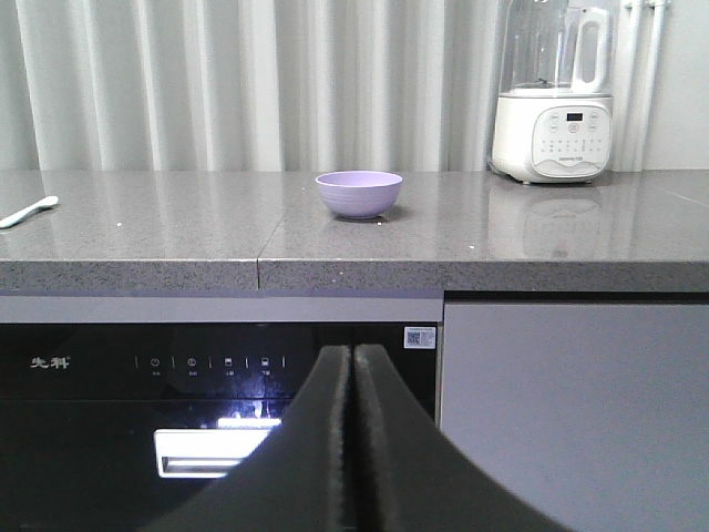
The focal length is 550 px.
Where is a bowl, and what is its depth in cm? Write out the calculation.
Pixel: (356, 193)
Endpoints: (320, 194), (398, 194)
Apparent span = 398 - 320 = 78 px
Physical span ~ 11.4 cm
Depth = focal length * physical span / apparent span = 550 * 11.4 / 78 = 80.4 cm
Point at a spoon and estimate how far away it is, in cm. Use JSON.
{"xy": [48, 202], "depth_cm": 89.9}
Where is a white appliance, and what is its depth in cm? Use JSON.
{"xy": [555, 102], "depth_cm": 100.0}
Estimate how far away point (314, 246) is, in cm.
69.8
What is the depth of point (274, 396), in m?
0.721
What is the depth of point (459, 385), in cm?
70.7
